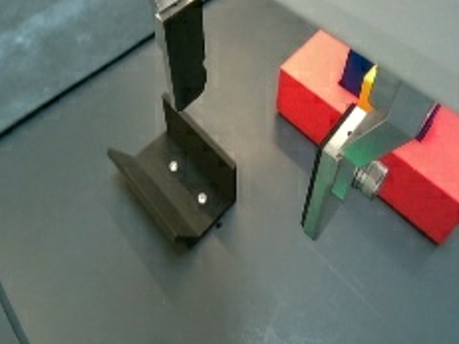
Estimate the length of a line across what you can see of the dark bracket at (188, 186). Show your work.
Physical size ≈ 12.0 cm
Edge pixels: (148, 146), (219, 217)
Size in pixels = √((219 - 148)² + (217 - 146)²) = 100 px
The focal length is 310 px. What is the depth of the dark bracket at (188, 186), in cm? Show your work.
Distance from the camera = focal length · physical size / size in pixels = 310 · 12.0 / 100 = 37.2 cm
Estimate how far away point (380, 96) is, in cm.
9.3
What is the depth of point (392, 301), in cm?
30.8
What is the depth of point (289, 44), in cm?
49.1
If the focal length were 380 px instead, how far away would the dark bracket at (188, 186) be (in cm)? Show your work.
Distance from the camera = focal length · physical size / size in pixels = 380 · 12.0 / 100 = 45.6 cm
